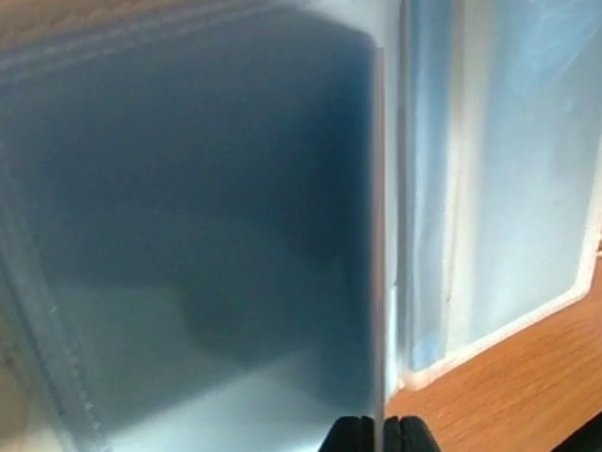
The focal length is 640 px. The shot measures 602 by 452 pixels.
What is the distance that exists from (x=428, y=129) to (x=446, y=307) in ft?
0.147

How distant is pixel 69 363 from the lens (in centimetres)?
8.7

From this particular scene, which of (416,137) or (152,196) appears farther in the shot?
(416,137)

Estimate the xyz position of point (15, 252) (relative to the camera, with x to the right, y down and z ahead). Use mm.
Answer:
(-32, 3, 76)

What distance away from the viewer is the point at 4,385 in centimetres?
8.9

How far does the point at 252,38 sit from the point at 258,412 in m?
0.063

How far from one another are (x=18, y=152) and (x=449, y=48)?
0.067 m

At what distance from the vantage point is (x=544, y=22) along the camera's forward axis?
114 mm

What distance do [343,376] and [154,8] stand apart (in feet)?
0.242

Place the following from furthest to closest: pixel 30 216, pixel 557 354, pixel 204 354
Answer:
1. pixel 557 354
2. pixel 204 354
3. pixel 30 216

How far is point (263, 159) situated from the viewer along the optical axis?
0.293 feet

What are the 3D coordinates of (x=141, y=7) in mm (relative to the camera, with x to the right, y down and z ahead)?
(-19, -26, 79)

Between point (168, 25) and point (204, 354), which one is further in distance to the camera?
point (204, 354)

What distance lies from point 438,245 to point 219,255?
52 mm

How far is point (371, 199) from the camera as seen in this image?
0.105 m

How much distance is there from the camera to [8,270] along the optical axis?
0.077 metres

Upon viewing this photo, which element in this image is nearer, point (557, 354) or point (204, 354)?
point (204, 354)

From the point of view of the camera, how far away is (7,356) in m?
0.085

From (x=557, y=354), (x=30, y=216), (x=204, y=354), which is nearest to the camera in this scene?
(x=30, y=216)

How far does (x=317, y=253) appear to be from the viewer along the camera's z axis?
0.340 feet

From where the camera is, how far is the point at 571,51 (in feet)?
0.399

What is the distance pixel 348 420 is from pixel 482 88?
63 mm

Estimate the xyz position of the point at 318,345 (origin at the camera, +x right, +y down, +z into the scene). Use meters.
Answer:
(0.003, 0.021, 0.113)
